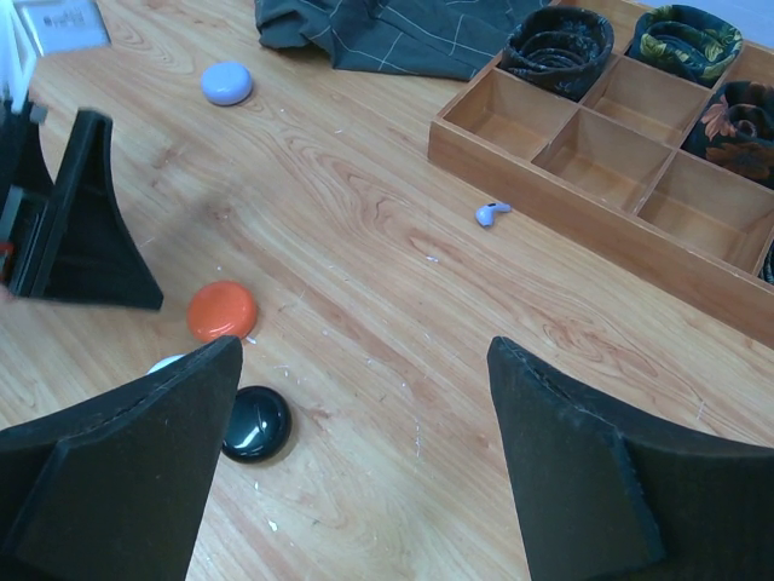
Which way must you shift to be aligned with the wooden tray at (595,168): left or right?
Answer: right
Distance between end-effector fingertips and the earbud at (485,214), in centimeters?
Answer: ~26.3 centimetres
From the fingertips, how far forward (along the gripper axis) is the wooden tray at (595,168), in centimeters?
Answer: ~26.8 centimetres
